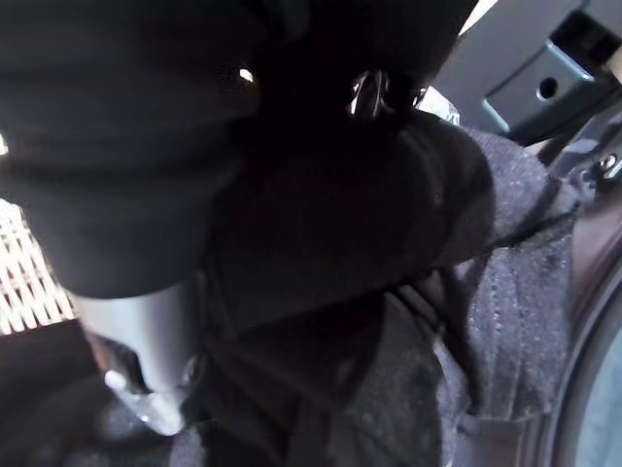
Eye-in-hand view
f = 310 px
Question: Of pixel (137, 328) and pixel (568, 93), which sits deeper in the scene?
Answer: Pixel (568, 93)

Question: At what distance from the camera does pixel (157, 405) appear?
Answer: Around 8.6 centimeters

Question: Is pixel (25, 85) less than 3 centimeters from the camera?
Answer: No

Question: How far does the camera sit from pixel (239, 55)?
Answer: Around 6.0 centimeters

